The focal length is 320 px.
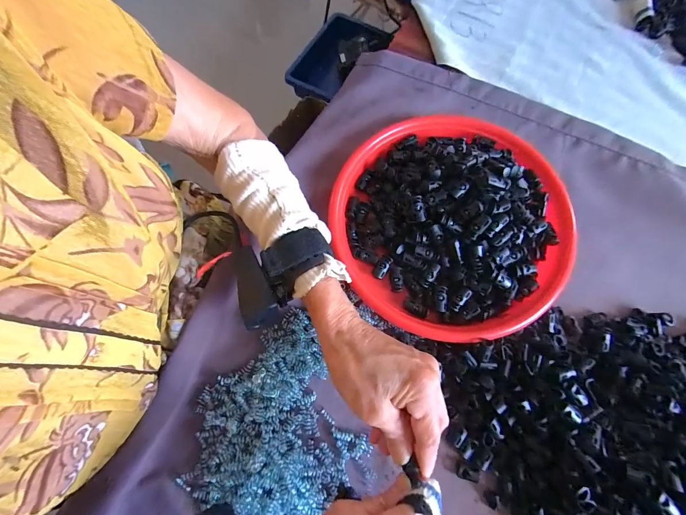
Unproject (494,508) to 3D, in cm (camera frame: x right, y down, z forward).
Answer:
(13.7, 22.6, 29.2)

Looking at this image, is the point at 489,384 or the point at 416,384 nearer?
the point at 416,384

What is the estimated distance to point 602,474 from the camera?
263 mm

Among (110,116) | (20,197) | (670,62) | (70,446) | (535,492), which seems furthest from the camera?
(670,62)

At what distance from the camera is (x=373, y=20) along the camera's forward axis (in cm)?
89.5

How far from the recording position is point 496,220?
0.327 m

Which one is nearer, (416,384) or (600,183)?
(416,384)

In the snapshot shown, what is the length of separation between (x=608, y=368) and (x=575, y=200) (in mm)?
187

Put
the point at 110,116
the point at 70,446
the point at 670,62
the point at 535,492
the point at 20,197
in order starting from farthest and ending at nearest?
1. the point at 670,62
2. the point at 535,492
3. the point at 70,446
4. the point at 110,116
5. the point at 20,197

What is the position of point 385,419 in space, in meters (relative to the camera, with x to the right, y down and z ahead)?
(0.028, 0.108, 0.217)

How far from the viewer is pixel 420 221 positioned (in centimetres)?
34.0

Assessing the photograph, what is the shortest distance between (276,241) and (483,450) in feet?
0.880

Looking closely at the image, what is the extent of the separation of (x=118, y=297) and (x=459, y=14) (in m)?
0.557

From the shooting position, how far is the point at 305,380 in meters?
0.327

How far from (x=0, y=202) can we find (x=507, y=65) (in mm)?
534

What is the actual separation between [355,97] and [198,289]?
31.6cm

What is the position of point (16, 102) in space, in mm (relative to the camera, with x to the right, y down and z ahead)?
(-146, -69, 145)

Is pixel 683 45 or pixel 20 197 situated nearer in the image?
pixel 20 197

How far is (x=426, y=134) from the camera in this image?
1.296 ft

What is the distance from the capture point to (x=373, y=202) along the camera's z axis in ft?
1.218

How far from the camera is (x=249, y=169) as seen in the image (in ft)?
0.894

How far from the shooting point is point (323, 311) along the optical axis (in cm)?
23.9

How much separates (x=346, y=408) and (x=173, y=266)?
0.212 metres
